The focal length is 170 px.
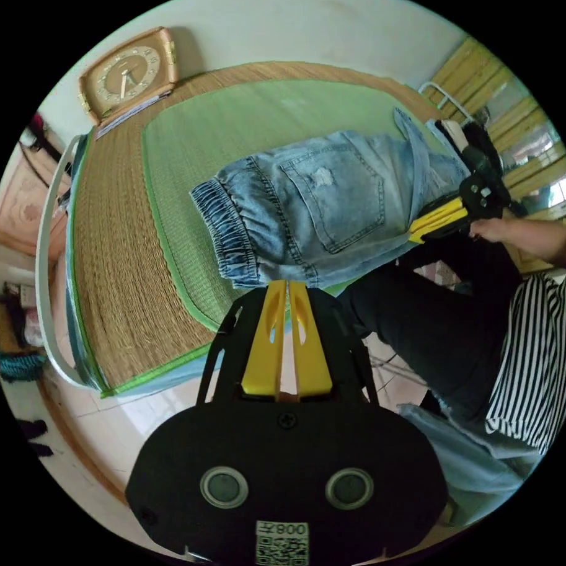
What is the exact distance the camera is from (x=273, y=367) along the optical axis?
68 millimetres

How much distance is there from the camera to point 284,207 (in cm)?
19.1

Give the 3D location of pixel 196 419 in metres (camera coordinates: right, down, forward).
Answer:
(-0.030, 0.046, 0.044)

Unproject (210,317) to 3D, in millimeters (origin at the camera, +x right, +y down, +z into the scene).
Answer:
(-88, 40, 197)

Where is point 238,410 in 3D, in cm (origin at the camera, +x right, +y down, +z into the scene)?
(-1.5, 4.3, 4.8)

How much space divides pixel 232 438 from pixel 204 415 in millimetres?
13

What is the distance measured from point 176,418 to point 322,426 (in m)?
0.05

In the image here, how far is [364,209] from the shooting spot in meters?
0.21

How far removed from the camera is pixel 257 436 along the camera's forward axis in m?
0.04

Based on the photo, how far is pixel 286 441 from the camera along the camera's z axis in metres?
0.04

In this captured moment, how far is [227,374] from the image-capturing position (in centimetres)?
6.4

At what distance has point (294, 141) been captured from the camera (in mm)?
221

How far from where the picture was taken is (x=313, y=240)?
196 mm

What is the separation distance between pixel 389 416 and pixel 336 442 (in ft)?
0.07

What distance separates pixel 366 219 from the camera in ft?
0.68
